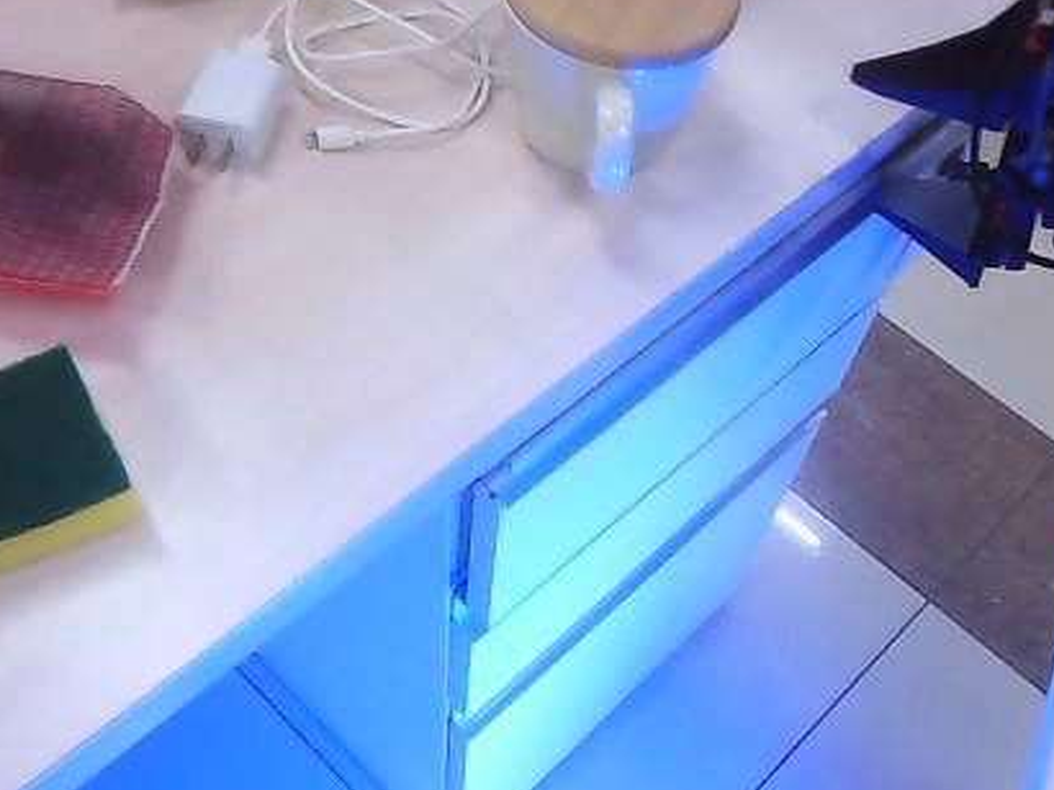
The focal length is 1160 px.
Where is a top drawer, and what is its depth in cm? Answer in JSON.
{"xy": [618, 443], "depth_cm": 59.4}
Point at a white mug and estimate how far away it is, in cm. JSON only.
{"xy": [595, 117], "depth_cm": 50.8}
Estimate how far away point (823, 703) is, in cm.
131.3
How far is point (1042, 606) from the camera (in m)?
1.431
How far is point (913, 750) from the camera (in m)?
1.299
